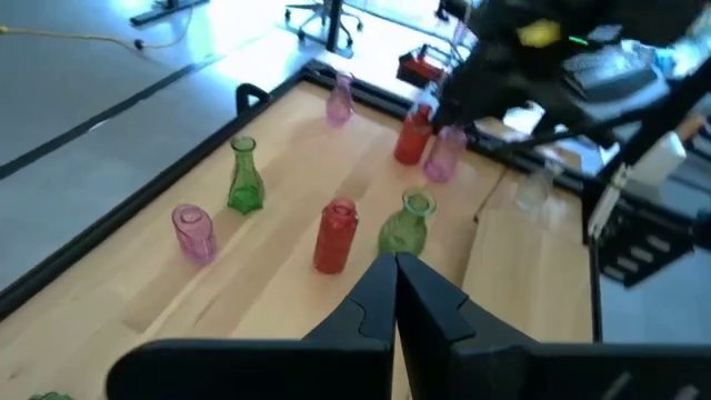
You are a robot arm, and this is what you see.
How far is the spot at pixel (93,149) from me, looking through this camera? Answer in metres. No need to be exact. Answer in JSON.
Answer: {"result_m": 1.7}
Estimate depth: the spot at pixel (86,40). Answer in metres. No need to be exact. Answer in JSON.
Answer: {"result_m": 2.3}
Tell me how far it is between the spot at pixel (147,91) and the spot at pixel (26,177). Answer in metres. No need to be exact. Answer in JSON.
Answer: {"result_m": 0.8}
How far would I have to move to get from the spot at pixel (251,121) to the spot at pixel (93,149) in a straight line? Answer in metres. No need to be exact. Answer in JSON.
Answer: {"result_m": 1.4}
